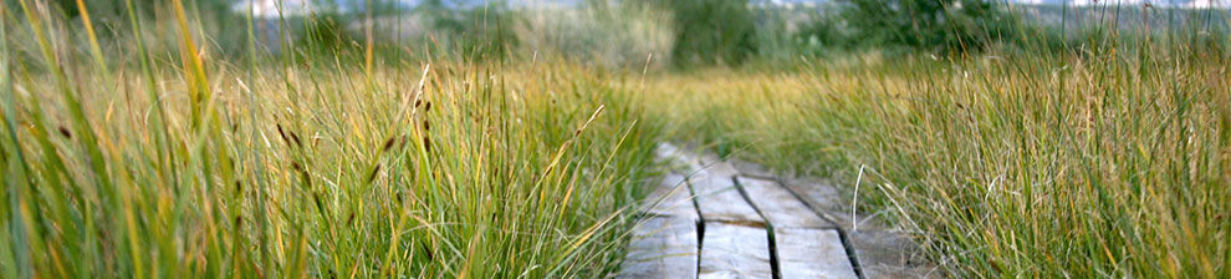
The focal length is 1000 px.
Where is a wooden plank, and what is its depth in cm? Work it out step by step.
Pixel: (781, 204)
Endpoints: (736, 178), (834, 227)
Apparent size = √((834 − 736)² + (227 − 178)²) = 110 px
Real size ≈ 32.0 cm
Distance = focal length × real size ÷ apparent size = 1000 × 32.0 ÷ 110 = 290.9 cm
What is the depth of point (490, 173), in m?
1.848
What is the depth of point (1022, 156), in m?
2.067
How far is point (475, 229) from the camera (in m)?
1.825
